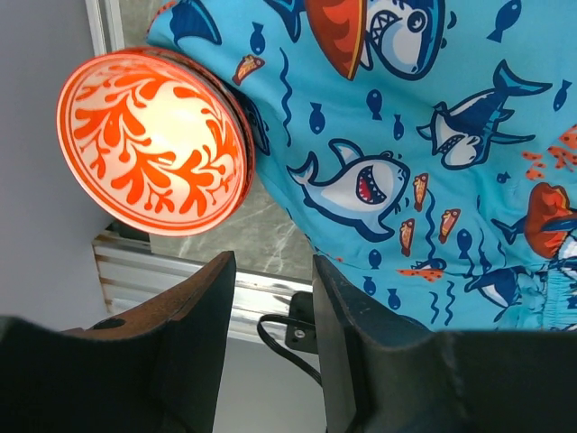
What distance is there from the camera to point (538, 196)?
0.720 feet

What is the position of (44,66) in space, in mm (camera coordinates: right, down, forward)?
(-169, -106, 243)

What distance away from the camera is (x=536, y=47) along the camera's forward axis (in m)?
0.161

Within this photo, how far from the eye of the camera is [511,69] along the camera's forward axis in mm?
166

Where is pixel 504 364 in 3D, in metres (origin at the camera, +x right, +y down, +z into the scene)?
(0.019, 0.013, 0.031)

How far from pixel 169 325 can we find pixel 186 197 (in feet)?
0.621

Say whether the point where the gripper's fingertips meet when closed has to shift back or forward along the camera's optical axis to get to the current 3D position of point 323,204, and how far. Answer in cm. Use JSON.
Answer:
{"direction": "forward", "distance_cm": 5.9}

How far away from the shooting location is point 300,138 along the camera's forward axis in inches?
7.32

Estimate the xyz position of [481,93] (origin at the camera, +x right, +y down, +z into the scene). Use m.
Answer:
(0.097, -0.062, 0.174)

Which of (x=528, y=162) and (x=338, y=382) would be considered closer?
(x=338, y=382)

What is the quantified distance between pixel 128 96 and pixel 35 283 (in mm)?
169

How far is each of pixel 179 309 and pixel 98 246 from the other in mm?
302

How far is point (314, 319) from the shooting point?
33.4 centimetres

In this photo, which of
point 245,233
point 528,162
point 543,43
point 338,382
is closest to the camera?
point 338,382

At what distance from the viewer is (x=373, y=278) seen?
228 mm

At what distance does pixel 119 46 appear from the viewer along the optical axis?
0.831 feet

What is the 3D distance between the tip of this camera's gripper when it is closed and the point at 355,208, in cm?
8.0

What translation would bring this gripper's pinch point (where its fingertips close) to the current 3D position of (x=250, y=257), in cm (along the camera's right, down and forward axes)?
(-2.8, 1.8, 17.2)

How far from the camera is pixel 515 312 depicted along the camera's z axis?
0.264 metres

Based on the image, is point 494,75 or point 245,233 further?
point 245,233

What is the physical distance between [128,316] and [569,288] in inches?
11.72

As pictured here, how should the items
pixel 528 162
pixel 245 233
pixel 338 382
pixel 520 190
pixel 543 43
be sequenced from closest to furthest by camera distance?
pixel 338 382 → pixel 543 43 → pixel 528 162 → pixel 520 190 → pixel 245 233

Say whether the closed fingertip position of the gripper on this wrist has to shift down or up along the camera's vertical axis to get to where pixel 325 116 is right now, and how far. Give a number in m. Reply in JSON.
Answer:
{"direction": "up", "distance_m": 0.071}

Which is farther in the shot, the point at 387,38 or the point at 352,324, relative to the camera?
the point at 387,38

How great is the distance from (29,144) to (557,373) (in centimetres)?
30.3

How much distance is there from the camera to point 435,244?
21.7 centimetres

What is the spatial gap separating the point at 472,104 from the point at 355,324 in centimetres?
15.2
